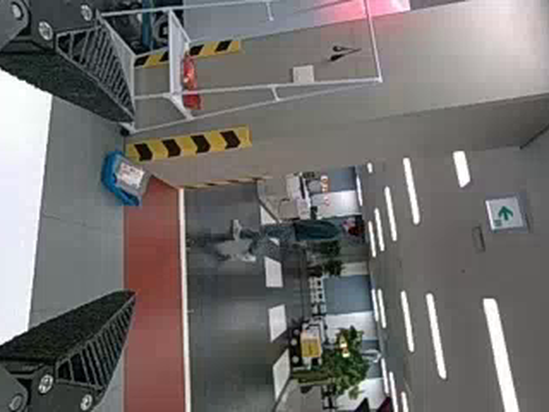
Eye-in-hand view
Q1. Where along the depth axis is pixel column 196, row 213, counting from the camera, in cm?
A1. 351.4 cm.

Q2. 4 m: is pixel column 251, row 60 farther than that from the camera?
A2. Nope.

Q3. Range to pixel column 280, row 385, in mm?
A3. 6745 mm.

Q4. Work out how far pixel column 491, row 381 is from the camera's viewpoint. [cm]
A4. 376.5 cm.

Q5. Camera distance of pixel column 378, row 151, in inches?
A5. 102.8 in.

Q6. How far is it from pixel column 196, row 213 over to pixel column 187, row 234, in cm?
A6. 33.7 cm.

